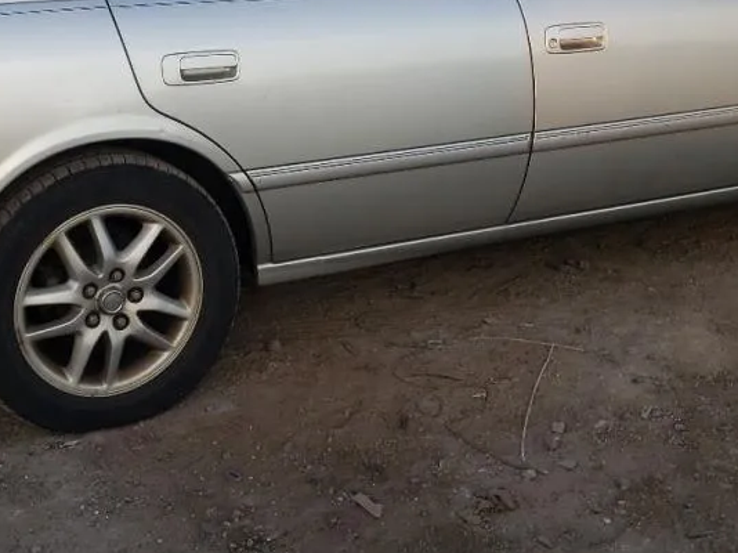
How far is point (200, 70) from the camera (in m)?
3.22
